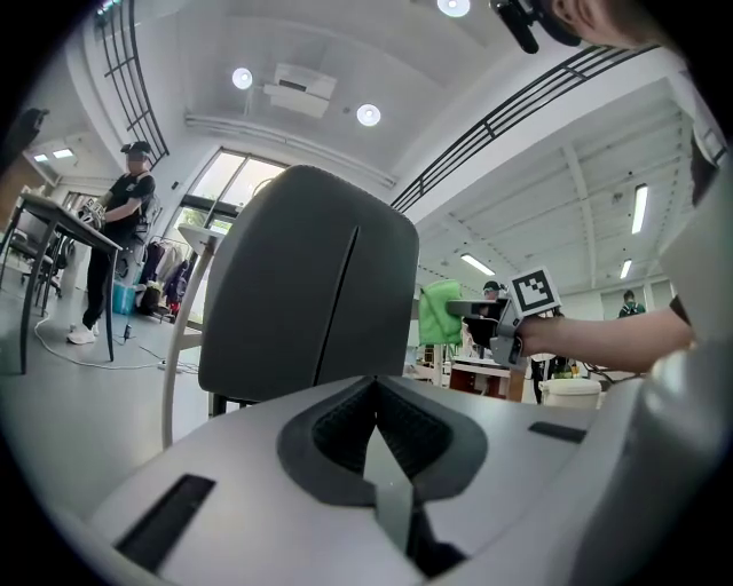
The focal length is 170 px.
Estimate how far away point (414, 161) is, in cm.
388.4
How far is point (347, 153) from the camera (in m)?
4.056
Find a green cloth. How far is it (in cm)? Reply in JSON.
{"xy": [440, 315], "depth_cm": 33.7}
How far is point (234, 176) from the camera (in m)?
3.262
